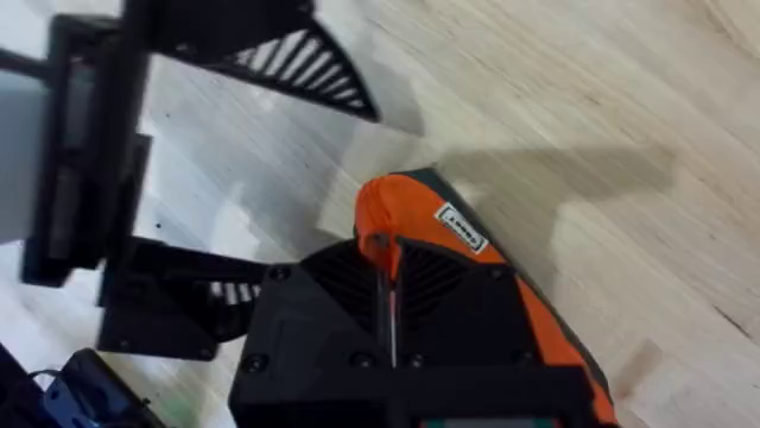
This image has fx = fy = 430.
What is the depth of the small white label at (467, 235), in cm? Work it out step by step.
True size ~ 3.5 cm
Endpoints: (441, 208), (482, 250)
Apparent size = sqrt((482 - 441)**2 + (250 - 208)**2) = 59 px
Depth = focal length * true size / apparent size = 430 * 3.5 / 59 = 25.5 cm
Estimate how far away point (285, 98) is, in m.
0.351
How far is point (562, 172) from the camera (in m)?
0.309
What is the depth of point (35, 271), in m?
0.161
